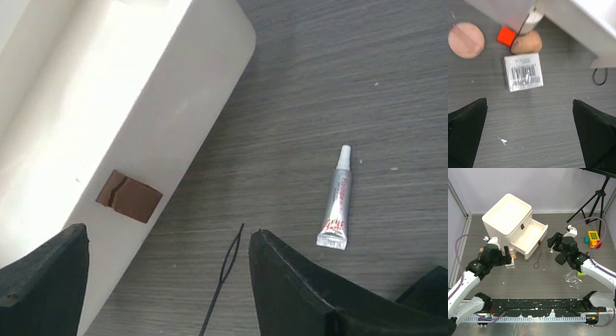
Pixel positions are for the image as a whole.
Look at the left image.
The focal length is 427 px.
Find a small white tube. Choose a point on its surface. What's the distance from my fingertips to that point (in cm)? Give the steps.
Where the fingertips would meet: pixel (167, 238), depth ≈ 14.9 cm
Small white tube: pixel (337, 198), depth ≈ 28.7 cm
Ahead = object depth - fingertip depth = 28.7 - 14.9 = 13.8 cm
Right of the fingertips ≈ 11.2 cm
Down from the fingertips ≈ -1.0 cm
Distance = sqrt(ahead^2 + right^2 + down^2) = sqrt(13.8^2 + 11.2^2 + (-1.0)^2) = 17.8 cm
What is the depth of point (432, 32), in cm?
28.8
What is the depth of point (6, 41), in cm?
28.2
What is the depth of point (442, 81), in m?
0.277
